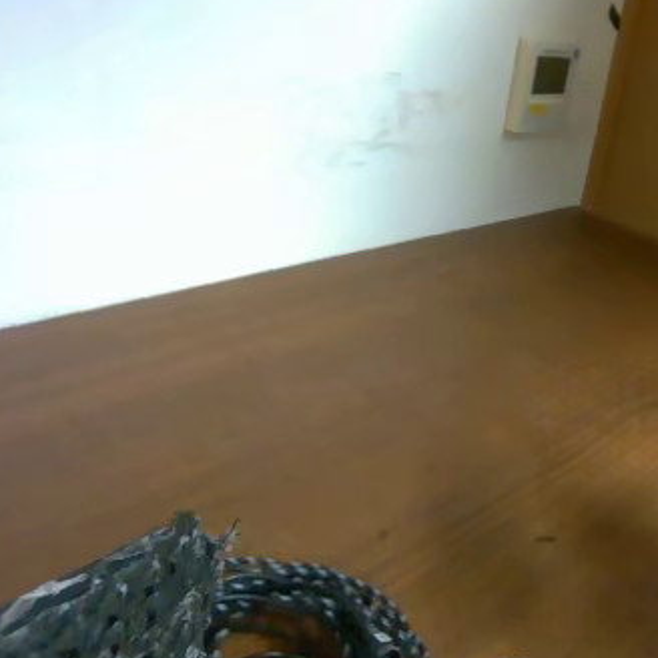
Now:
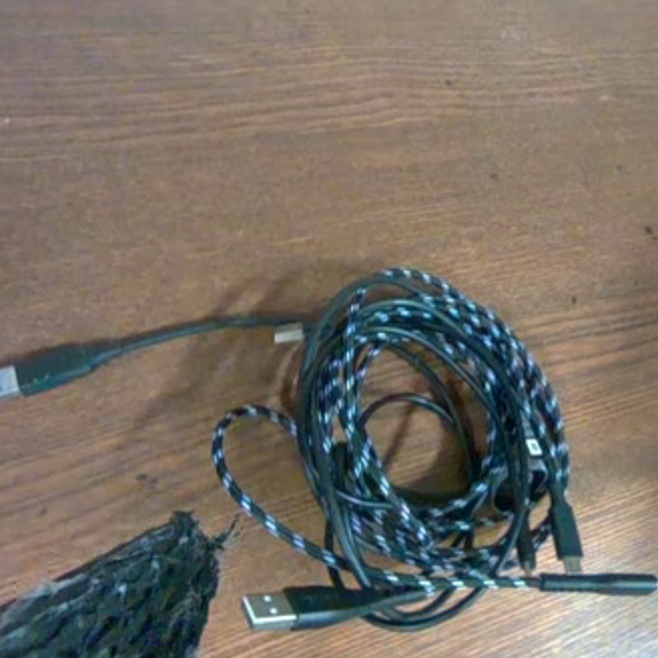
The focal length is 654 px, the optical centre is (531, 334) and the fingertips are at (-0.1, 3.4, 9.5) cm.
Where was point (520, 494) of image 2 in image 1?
out of view
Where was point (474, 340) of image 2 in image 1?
[305, 582]
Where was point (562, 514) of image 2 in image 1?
out of view
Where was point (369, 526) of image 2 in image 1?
out of view
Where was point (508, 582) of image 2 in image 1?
out of view
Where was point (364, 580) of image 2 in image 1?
out of view
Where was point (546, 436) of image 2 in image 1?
[392, 627]
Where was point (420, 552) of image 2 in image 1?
out of view
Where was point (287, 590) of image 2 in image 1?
out of view
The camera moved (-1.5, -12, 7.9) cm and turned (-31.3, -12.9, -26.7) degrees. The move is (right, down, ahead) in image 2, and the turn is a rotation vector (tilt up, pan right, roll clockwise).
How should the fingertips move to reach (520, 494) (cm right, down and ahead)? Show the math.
Match in image 1: out of view, so can't triangulate
Estimated depth: about 28.3 cm
Right of the camera = (x - centre x) * depth / focal length = (520 - 531) * 28.3 / 654 = -0.5 cm
Down from the camera = (y - centre y) * depth / focal length = (494 - 334) * 28.3 / 654 = 6.9 cm
Offset = (right, down, depth) - fingertips = (-0.5, 6.9, 28.3) - (-0.1, 3.4, 9.5) = (-0.4, 3.5, 18.8) cm
Between the fingers? no
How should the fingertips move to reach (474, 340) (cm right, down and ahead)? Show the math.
Match in image 1: (305, 582)
Lens distortion: small
Corrected for the turn = (305, 582) rotated by (31.3, 12.9, 26.7) degrees = (461, 134)
Shift in y = 134 - 340 = -206 px
Pixels from centre = 134 - 334 = -200 px
Depth = (focal length * move down - pixels from centre * move ahead) / shift = (654 * (-12) - (-200) * 7.9) / (-206) = (-7848 - (-1580)) / (-206) = -6268 / (-206) = 30.4 cm
Right of the camera = (x - centre x) * depth / focal length = (474 - 531) * 30.4 / 654 = -2.6 cm
Down from the camera = (y - centre y) * depth / focal length = (340 - 334) * 30.4 / 654 = 0.3 cm
Offset = (right, down, depth) - fingertips = (-2.6, 0.3, 30.4) - (-0.1, 3.4, 9.5) = (-2.5, -3.1, 20.9) cm
Between the fingers? no
